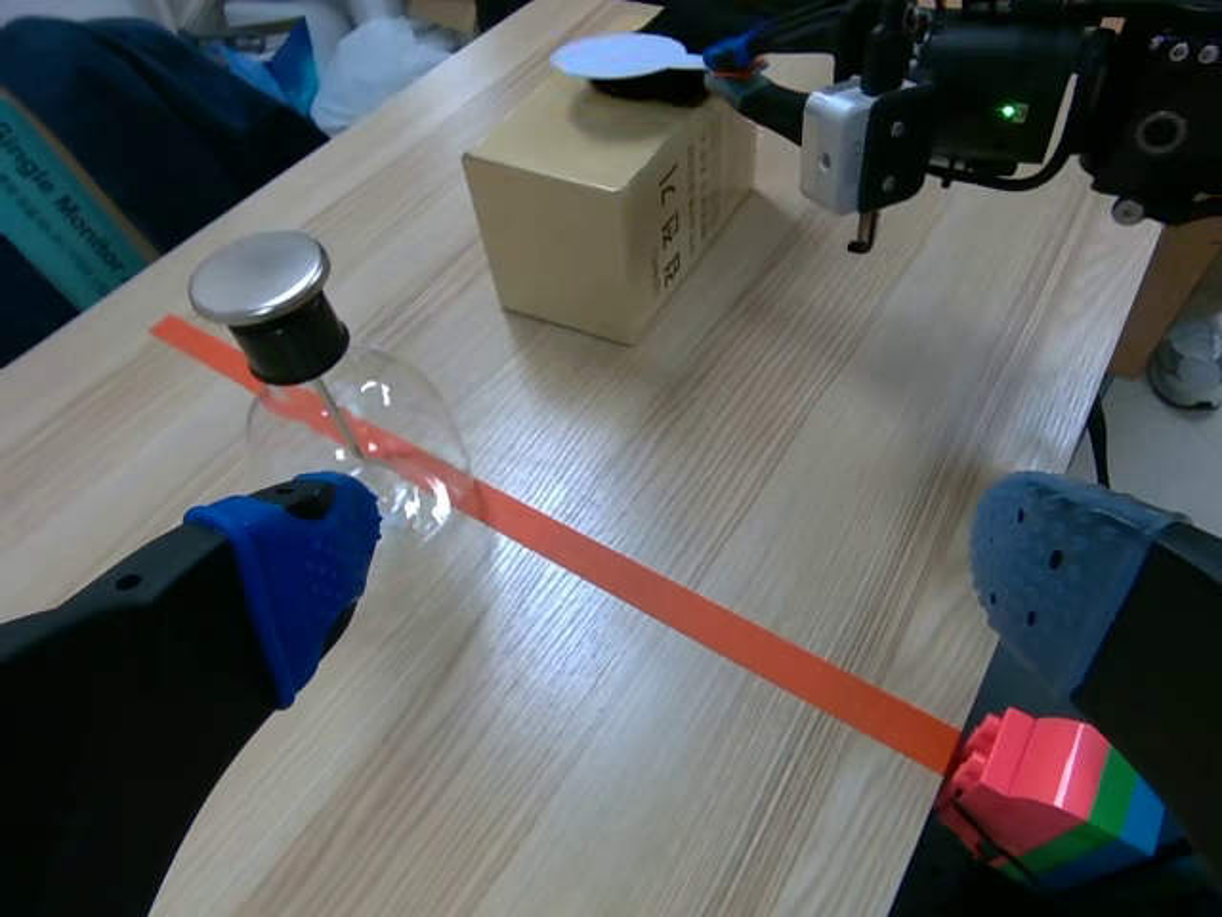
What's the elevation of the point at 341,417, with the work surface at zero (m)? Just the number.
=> 0.091
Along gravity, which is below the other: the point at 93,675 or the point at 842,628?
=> point at 842,628
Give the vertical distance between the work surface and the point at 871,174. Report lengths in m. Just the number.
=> 0.140
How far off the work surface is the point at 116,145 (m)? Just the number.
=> 0.051
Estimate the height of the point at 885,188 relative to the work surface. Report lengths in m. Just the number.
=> 0.132
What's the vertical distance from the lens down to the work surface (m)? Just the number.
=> 0.311
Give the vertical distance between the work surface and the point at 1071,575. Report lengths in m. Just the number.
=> 0.227
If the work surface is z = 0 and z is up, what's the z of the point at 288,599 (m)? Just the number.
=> 0.231
